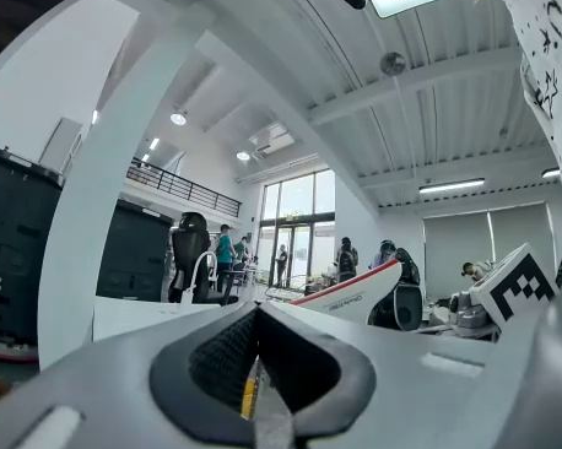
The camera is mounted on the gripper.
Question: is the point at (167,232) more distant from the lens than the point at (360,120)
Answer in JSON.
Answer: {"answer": false}

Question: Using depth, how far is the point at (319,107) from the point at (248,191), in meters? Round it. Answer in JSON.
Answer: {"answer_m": 6.2}

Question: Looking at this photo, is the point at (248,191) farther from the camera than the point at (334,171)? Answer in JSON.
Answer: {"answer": true}

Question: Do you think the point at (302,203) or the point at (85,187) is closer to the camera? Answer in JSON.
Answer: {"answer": "point at (85,187)"}

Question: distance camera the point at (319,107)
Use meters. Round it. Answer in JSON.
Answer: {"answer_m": 1.9}

